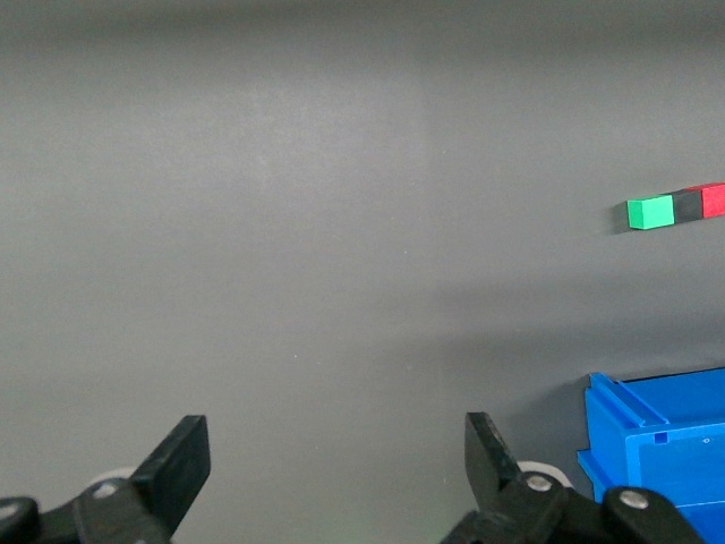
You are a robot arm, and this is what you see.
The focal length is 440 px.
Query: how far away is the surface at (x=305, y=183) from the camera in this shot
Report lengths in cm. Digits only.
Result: 56.9
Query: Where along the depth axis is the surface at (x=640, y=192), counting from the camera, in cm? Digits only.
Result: 55.0
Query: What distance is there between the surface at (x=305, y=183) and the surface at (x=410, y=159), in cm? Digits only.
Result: 13.8
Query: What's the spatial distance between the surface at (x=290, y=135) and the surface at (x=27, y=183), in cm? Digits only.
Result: 36.6
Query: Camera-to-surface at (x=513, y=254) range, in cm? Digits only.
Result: 57.3
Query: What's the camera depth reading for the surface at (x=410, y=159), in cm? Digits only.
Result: 55.6
